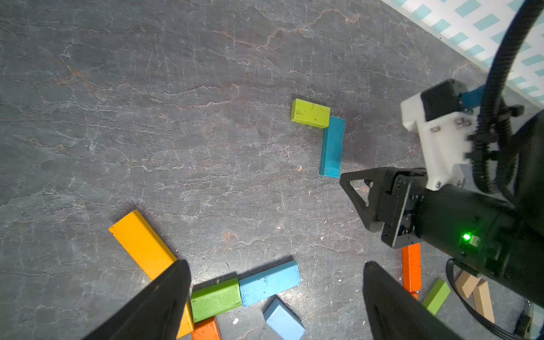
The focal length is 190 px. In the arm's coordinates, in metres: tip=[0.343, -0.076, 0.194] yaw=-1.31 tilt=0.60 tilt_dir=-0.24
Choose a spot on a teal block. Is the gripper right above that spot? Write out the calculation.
Teal block: pixel (333, 135)
Where the gripper would land: (234, 210)
Error right in the picture ≈ 0.152 m
Error up in the picture ≈ 0.104 m
Picture right, in the arm's axes = (cos(yaw), sin(yaw)) = (cos(-1.31), sin(-1.31)) = (0.258, -0.966)
Picture up, in the arm's axes = (-sin(yaw), cos(yaw)) = (0.966, 0.258)
Move = error right × picture right + error up × picture up = 0.152 × (0.258, -0.966) + 0.104 × (0.966, 0.258) = (0.140, -0.120) m
Goal = tip + move = (0.343, -0.076) + (0.140, -0.120) = (0.483, -0.196) m
Distance to move = √(0.140² + (-0.120)²) = 0.184 m
Lined up (within 0.02 m)? 0.184 ≥ 0.02, so no
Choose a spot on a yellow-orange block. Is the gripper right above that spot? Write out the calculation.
Yellow-orange block: pixel (138, 238)
Where the gripper would land: (234, 210)
Error right in the picture ≈ -0.111 m
Error up in the picture ≈ -0.023 m
Picture right, in the arm's axes = (cos(yaw), sin(yaw)) = (cos(-1.31), sin(-1.31)) = (0.258, -0.966)
Picture up, in the arm's axes = (-sin(yaw), cos(yaw)) = (0.966, 0.258)
Move = error right × picture right + error up × picture up = -0.111 × (0.258, -0.966) + (-0.023) × (0.966, 0.258) = (-0.051, 0.101) m
Goal = tip + move = (0.343, -0.076) + (-0.051, 0.101) = (0.292, 0.025) m
Distance to move = √((-0.051)² + 0.101²) = 0.113 m
Lined up (within 0.02 m)? 0.113 ≥ 0.02, so no
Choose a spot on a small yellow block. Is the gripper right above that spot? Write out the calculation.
Small yellow block: pixel (308, 114)
Where the gripper would land: (234, 210)
Error right in the picture ≈ 0.110 m
Error up in the picture ≈ 0.133 m
Picture right, in the arm's axes = (cos(yaw), sin(yaw)) = (cos(-1.31), sin(-1.31)) = (0.258, -0.966)
Picture up, in the arm's axes = (-sin(yaw), cos(yaw)) = (0.966, 0.258)
Move = error right × picture right + error up × picture up = 0.110 × (0.258, -0.966) + 0.133 × (0.966, 0.258) = (0.157, -0.072) m
Goal = tip + move = (0.343, -0.076) + (0.157, -0.072) = (0.500, -0.148) m
Distance to move = √(0.157² + (-0.072)²) = 0.173 m
Lined up (within 0.02 m)? 0.173 ≥ 0.02, so no
